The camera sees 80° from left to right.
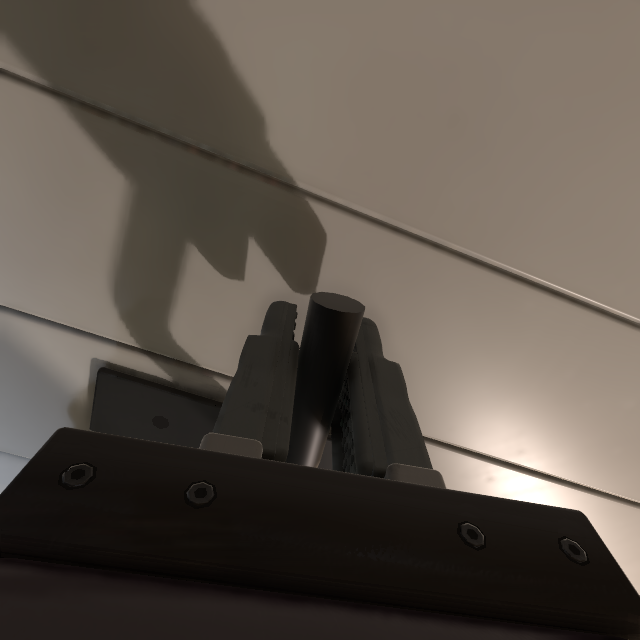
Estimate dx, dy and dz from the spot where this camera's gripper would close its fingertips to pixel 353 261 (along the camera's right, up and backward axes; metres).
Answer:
(0.015, 0.033, -0.007)

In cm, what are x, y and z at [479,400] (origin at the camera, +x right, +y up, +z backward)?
(8.2, -4.1, -19.3)

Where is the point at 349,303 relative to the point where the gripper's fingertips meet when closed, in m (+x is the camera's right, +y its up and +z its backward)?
(0.010, 0.013, 0.041)

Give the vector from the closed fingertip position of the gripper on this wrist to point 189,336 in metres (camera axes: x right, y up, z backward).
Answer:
(-0.060, 0.000, -0.024)

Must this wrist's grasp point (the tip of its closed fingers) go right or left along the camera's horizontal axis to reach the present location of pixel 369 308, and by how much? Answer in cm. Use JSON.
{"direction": "right", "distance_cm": 2.3}

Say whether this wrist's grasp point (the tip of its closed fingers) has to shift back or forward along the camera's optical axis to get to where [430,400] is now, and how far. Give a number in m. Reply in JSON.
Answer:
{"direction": "forward", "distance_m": 0.040}

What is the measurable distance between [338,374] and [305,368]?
0.033ft

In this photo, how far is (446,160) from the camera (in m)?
0.142

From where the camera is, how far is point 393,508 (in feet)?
0.202

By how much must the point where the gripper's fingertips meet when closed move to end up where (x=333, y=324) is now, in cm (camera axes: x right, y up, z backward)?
(0.5, 0.7, 4.8)

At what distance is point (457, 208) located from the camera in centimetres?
15.0

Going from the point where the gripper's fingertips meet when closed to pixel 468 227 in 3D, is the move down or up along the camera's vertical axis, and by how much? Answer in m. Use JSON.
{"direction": "up", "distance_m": 0.045}

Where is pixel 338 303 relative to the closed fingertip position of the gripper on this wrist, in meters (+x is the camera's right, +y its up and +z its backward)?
(0.007, 0.013, 0.043)

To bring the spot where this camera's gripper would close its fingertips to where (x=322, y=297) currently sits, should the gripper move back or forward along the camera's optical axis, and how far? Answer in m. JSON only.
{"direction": "back", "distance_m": 0.041}

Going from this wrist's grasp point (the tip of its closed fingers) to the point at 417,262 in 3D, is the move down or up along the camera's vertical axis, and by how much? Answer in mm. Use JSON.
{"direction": "up", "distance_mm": 32}

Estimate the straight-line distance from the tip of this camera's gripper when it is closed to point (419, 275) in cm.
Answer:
5.3

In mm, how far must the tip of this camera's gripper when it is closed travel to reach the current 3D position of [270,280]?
34

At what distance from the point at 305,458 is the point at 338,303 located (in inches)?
2.07

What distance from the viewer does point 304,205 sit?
150mm
